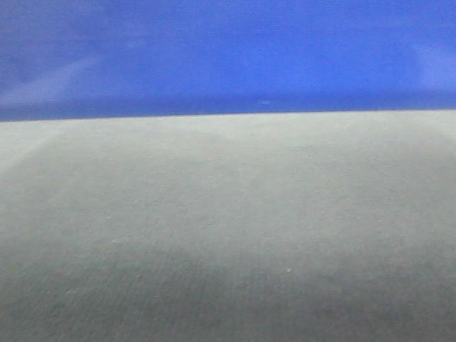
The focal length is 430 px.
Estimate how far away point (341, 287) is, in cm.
30.5
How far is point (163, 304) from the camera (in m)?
0.29
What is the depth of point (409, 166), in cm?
52.4
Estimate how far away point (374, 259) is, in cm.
33.9
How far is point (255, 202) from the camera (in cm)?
44.5
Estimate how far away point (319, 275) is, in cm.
32.0
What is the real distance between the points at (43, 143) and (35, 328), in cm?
44.9
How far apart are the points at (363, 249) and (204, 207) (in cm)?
16.8
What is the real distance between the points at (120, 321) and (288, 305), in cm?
11.0
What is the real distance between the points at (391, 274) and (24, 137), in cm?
61.2
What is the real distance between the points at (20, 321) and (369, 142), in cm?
48.9
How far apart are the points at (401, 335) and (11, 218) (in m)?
0.36
